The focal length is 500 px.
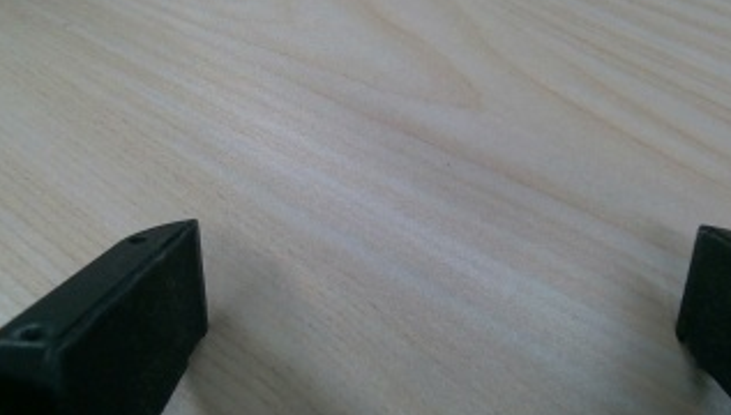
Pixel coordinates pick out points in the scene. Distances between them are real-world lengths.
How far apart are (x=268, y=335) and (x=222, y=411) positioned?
0.02 meters

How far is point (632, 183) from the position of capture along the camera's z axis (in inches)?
4.31

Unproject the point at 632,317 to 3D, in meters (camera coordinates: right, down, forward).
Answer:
(0.053, 0.022, 0.097)

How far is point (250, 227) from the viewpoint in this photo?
10.9cm

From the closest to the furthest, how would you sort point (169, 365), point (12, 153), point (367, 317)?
point (169, 365), point (367, 317), point (12, 153)

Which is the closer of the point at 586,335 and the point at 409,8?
the point at 586,335

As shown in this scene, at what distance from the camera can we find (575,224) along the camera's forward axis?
0.347 ft

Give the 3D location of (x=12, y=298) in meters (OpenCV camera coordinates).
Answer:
(-0.071, 0.018, 0.105)

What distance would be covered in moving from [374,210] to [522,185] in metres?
0.03

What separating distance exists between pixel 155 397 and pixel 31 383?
0.02m

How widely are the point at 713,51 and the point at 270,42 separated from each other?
0.12 meters

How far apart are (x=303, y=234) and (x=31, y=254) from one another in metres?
0.06

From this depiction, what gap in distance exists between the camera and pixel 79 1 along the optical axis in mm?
144

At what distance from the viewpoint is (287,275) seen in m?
0.10

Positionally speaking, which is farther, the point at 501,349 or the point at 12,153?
the point at 12,153

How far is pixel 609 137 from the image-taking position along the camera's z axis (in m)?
0.12

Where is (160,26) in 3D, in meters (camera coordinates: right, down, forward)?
(-0.055, -0.049, 0.138)

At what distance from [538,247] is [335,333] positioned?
0.04 meters

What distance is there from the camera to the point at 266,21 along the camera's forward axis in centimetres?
13.7

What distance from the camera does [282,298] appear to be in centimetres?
10.2

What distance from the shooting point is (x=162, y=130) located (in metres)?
0.12

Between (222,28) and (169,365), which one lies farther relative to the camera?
(222,28)

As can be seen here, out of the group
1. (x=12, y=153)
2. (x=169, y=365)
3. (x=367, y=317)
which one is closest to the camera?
(x=169, y=365)
